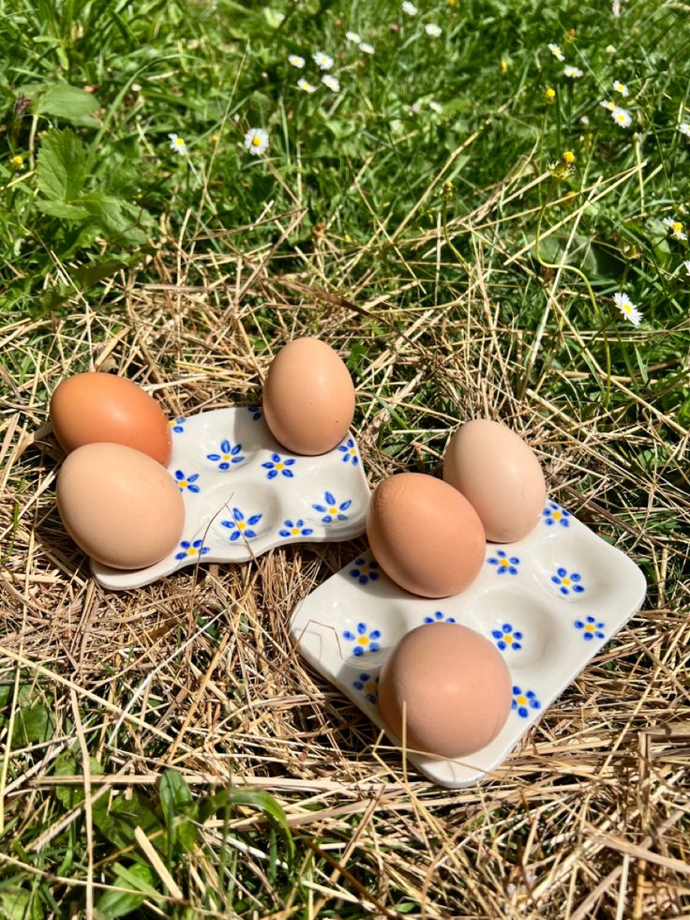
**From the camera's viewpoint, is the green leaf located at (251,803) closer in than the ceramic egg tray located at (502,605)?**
yes

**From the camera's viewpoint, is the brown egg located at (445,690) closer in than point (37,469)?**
yes

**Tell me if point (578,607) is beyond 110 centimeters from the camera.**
no

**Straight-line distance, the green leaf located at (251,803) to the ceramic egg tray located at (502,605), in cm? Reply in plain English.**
The green leaf located at (251,803) and the ceramic egg tray located at (502,605) are 13.3 centimeters apart.

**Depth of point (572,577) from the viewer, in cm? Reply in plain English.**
The estimated depth of point (572,577) from the camera is 49.8 centimeters.

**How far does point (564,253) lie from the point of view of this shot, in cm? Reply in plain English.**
From the viewpoint of this photo, point (564,253) is 59.9 centimeters away.

